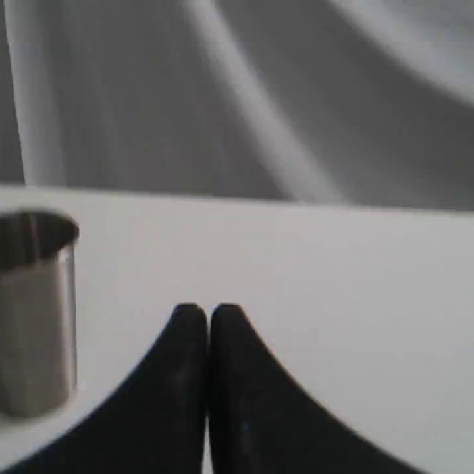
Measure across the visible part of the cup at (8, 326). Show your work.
True size ~ 14.8 cm
Endpoints: (8, 212), (8, 415)
Size in the image = 415 - 212 = 203 px
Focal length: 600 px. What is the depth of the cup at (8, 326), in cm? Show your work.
Distance from the camera = focal length * true size / size in the image = 600 * 14.8 / 203 = 43.7 cm
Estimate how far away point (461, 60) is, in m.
1.37
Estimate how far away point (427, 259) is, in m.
0.63
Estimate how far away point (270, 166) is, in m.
1.50
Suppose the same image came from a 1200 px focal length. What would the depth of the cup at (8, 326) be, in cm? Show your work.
Distance from the camera = focal length * true size / size in the image = 1200 * 14.8 / 203 = 87.5 cm
